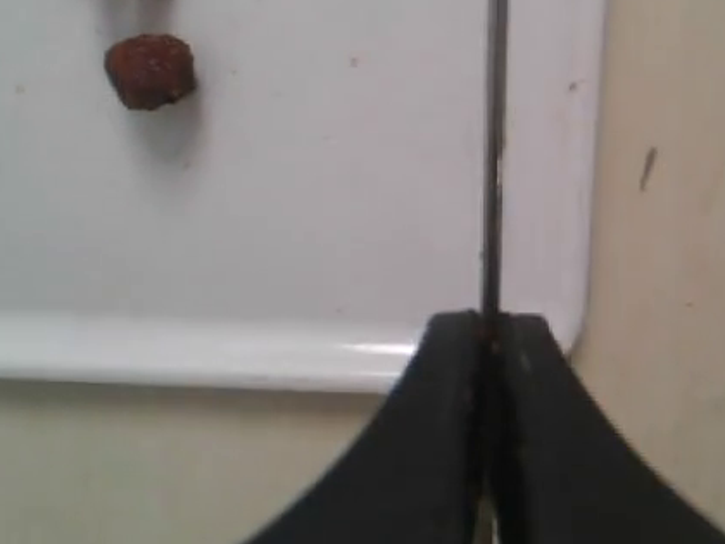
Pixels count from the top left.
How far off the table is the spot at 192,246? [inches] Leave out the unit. 0.0
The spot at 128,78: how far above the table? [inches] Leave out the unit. 0.9
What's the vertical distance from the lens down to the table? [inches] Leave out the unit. 10.3
